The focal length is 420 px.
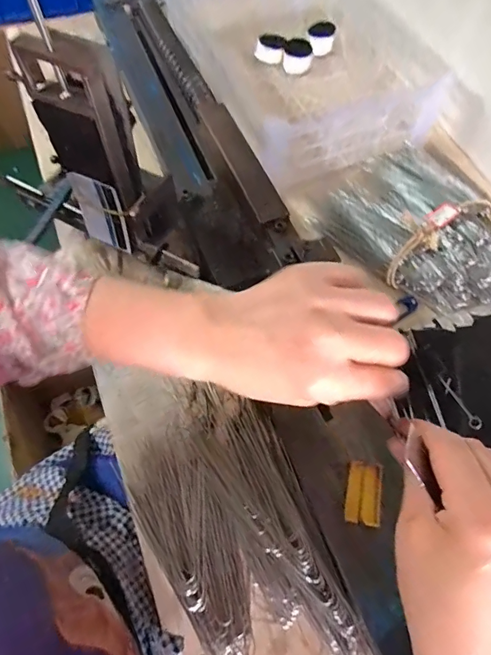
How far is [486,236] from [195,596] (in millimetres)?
513

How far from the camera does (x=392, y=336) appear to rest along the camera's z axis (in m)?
0.234

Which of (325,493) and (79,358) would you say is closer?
(79,358)

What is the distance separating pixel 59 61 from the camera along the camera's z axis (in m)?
0.294

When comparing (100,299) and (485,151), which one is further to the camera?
(485,151)

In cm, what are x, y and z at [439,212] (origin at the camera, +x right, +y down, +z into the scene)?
(24.2, -14.4, 52.2)

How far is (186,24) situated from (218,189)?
382 mm

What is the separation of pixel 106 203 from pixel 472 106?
51.5 cm

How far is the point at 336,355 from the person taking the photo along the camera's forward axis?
223mm

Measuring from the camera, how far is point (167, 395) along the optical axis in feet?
1.515

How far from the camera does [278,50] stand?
2.237 feet

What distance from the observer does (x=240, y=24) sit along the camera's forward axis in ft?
2.326

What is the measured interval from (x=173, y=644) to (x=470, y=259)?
50.2cm

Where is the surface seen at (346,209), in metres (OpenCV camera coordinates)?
(0.135, -0.158, 0.562)

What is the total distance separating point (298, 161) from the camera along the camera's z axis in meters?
0.554

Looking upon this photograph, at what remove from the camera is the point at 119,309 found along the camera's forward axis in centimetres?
26.8

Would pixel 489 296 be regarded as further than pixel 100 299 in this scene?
Yes

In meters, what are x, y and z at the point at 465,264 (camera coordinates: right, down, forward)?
(0.265, -0.075, 0.505)

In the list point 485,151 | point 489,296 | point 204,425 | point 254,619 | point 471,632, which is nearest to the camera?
point 471,632

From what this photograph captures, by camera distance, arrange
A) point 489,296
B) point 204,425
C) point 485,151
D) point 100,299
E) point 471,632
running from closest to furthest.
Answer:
point 471,632 → point 100,299 → point 204,425 → point 489,296 → point 485,151

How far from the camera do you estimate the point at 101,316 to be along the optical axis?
0.267m

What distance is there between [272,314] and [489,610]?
174 millimetres
